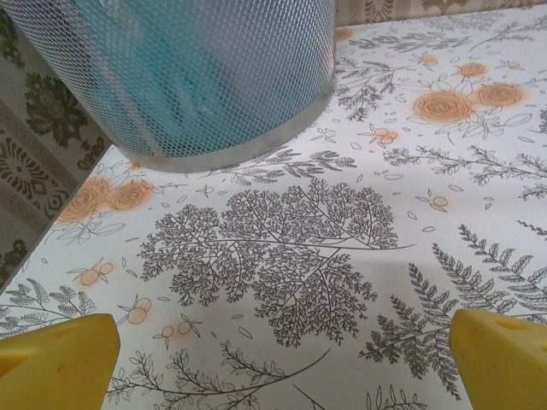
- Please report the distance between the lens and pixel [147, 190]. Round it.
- Looking through the camera, pixel [147, 190] is about 25 cm away.
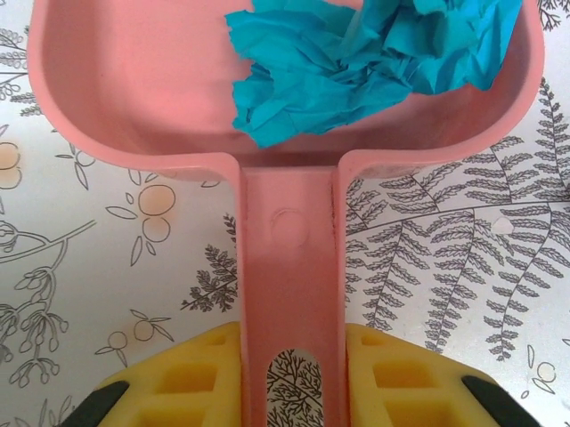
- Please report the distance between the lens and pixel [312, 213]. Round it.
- Looking through the camera, pixel [312, 213] is about 8 cm away.
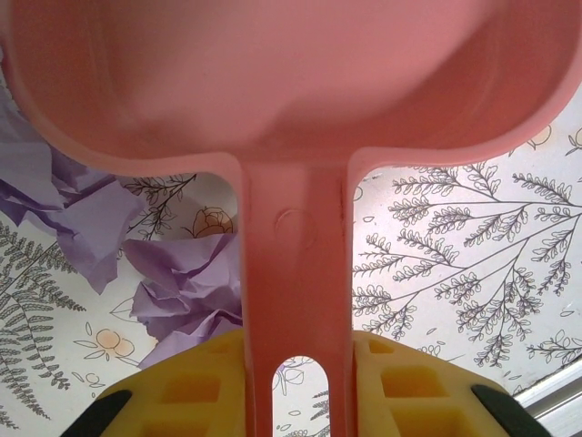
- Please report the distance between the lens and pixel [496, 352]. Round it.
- Looking through the camera, pixel [496, 352] is about 16 cm away.
